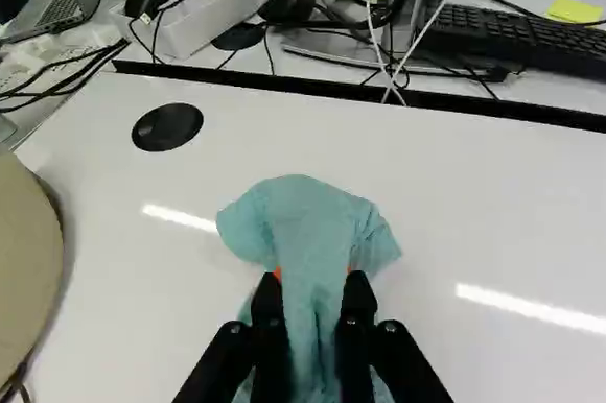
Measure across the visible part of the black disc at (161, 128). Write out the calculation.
Real size ≈ 8.8 cm
Edge pixels: (131, 139), (203, 115)
Size in pixels = √((203 − 131)² + (139 − 115)²) = 76 px
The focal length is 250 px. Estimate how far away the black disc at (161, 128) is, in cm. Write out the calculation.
Depth = focal length × real size ÷ size in pixels = 250 × 8.8 ÷ 76 = 28.9 cm
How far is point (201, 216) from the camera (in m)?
0.24
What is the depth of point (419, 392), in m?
0.09
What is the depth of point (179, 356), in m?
0.18
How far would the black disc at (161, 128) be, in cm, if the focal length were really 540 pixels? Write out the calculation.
Depth = focal length × real size ÷ size in pixels = 540 × 8.8 ÷ 76 = 62.5 cm
